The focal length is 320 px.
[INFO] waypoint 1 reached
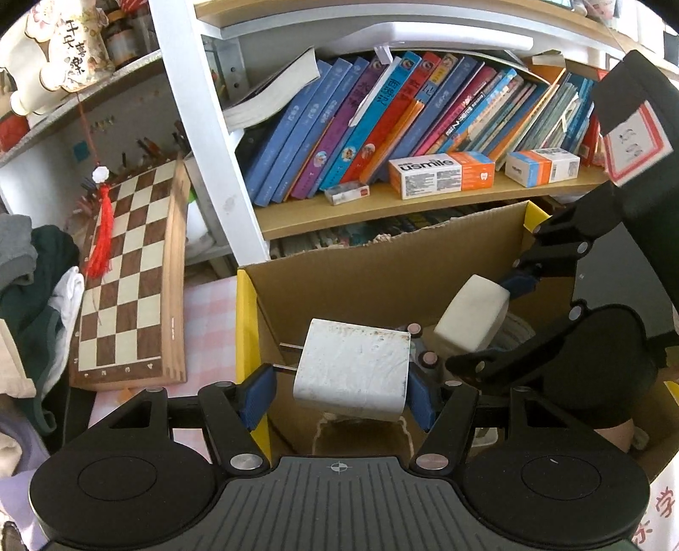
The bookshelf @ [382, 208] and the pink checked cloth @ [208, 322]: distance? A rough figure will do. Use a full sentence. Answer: Measured in 3D, the distance from the bookshelf @ [382, 208] to the pink checked cloth @ [208, 322] is 26 centimetres.
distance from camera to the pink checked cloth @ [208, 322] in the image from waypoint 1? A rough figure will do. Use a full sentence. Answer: In camera coordinates, the pink checked cloth @ [208, 322] in the image from waypoint 1 has a depth of 34 centimetres.
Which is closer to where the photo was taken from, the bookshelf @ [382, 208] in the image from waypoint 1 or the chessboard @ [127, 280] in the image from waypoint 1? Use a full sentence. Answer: Of the two, the bookshelf @ [382, 208] in the image from waypoint 1 and the chessboard @ [127, 280] in the image from waypoint 1, the one nearest the camera is the chessboard.
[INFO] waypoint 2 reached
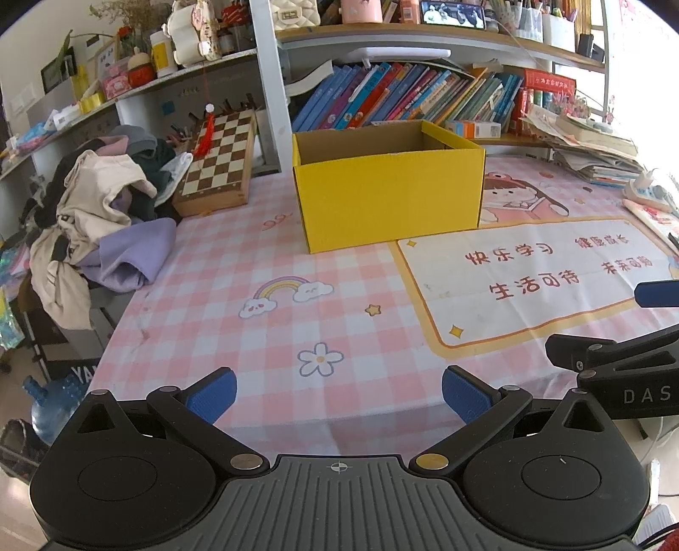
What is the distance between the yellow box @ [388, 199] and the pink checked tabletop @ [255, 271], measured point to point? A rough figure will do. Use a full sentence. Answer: Between the yellow box @ [388, 199] and the pink checked tabletop @ [255, 271], the distance is 19 centimetres.
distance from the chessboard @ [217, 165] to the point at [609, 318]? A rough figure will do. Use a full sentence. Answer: distance from the chessboard @ [217, 165] to the point at [609, 318] is roughly 68 centimetres
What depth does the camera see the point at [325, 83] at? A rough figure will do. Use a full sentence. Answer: Along the camera's viewing axis, the point at [325, 83] is 63 centimetres out.
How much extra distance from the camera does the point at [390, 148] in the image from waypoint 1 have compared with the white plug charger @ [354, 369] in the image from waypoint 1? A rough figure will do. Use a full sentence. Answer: With the white plug charger @ [354, 369] in the image from waypoint 1 set to zero depth, the point at [390, 148] in the image from waypoint 1 sits at 27 centimetres.
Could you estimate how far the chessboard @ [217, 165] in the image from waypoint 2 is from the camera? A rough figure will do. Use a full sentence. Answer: The depth of the chessboard @ [217, 165] in the image from waypoint 2 is 55 centimetres.
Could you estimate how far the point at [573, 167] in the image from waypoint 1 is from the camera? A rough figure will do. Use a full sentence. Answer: The estimated depth of the point at [573, 167] in the image from waypoint 1 from the camera is 40 centimetres.
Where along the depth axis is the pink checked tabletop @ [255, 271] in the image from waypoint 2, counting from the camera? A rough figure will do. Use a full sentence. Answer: The camera is separated from the pink checked tabletop @ [255, 271] in the image from waypoint 2 by 39 centimetres.
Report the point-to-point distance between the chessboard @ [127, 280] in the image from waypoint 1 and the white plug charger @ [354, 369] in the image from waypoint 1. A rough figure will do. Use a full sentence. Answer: distance from the chessboard @ [127, 280] in the image from waypoint 1 to the white plug charger @ [354, 369] in the image from waypoint 1 is roughly 28 centimetres
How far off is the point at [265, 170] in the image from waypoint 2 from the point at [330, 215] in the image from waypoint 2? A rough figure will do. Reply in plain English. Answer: Straight-line distance, the point at [330, 215] in the image from waypoint 2 to the point at [265, 170] in the image from waypoint 2: 46 centimetres.
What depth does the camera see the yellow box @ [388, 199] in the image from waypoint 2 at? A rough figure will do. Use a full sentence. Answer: The scene depth at the yellow box @ [388, 199] in the image from waypoint 2 is 37 centimetres.
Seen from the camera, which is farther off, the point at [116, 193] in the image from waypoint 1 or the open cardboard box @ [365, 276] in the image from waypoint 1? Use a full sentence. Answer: Between the point at [116, 193] in the image from waypoint 1 and the open cardboard box @ [365, 276] in the image from waypoint 1, the object deeper in the scene is the point at [116, 193] in the image from waypoint 1.
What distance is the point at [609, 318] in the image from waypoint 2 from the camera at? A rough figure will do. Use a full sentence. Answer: Measured from the camera, the point at [609, 318] in the image from waypoint 2 is 26 centimetres away.
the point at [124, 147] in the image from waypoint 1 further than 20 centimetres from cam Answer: Yes.
